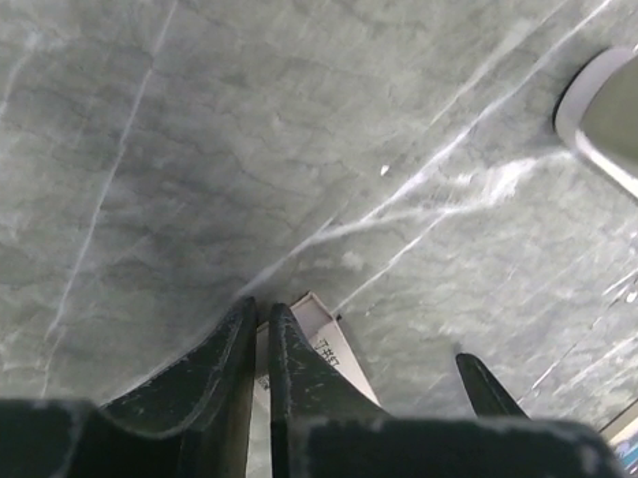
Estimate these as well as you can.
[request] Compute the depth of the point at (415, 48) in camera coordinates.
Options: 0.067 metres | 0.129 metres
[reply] 0.129 metres
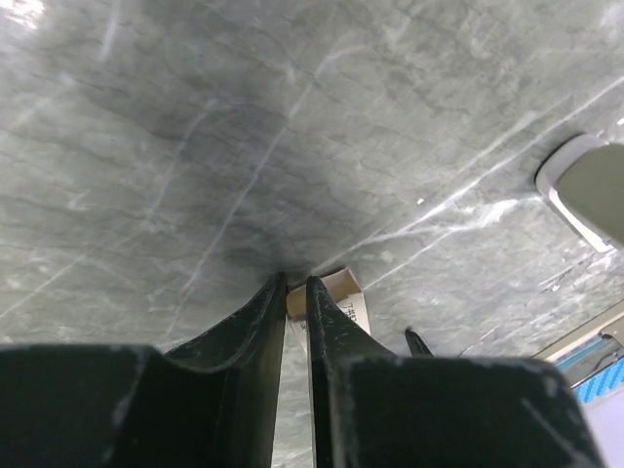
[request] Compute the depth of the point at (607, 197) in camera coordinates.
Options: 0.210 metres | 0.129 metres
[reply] 0.129 metres
